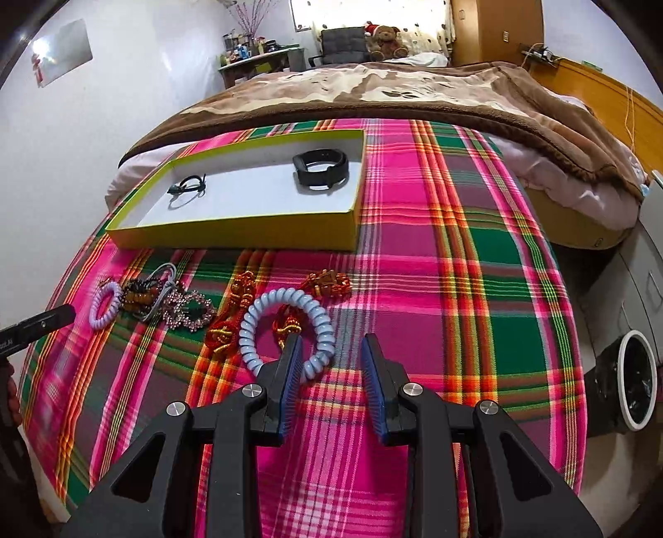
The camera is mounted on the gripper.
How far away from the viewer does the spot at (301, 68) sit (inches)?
69.3 inches

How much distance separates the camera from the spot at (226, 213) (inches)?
8.7 inches

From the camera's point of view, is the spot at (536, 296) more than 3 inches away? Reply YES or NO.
YES

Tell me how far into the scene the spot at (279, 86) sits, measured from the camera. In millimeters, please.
902 millimeters

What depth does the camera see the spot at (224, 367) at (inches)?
5.2 inches

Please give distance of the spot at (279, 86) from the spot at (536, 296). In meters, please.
1.228 meters

